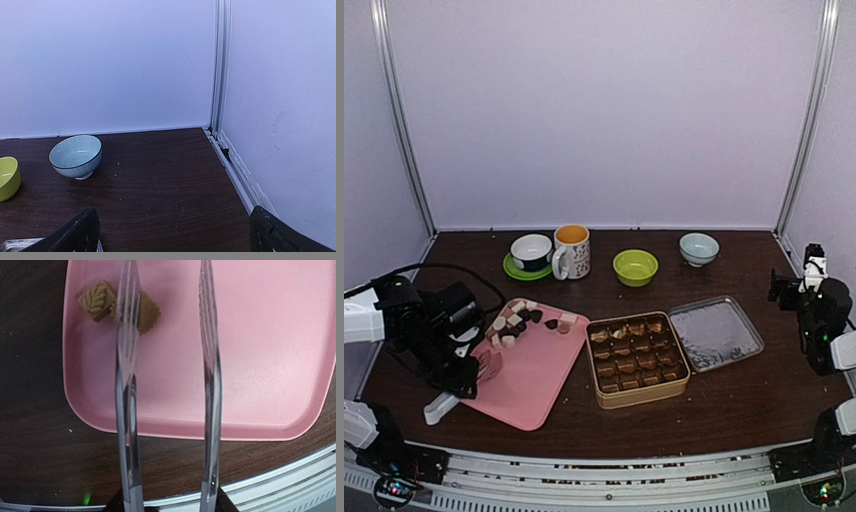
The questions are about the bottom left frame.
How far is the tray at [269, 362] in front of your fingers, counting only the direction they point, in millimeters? 77 millimeters
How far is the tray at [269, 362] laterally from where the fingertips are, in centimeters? right 7.8 centimeters
